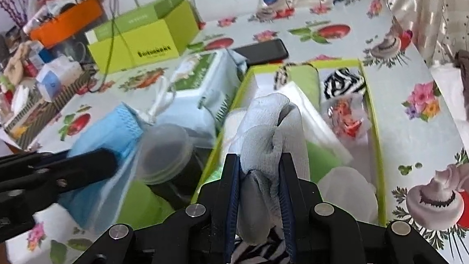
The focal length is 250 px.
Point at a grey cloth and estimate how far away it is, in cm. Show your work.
Pixel: (271, 130)
Edges: (262, 96), (276, 226)
Apparent span = √((276 - 262)² + (226 - 96)²) = 131 px
Physical span ≈ 7.0 cm
Depth = focal length · physical span / apparent span = 250 · 7.0 / 131 = 13.4 cm
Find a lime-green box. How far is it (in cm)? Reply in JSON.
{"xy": [161, 39], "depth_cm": 52.3}
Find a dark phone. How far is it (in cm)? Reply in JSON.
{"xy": [268, 51], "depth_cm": 43.7}
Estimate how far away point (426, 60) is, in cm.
52.4
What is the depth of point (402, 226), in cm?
6.5
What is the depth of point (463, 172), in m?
0.162
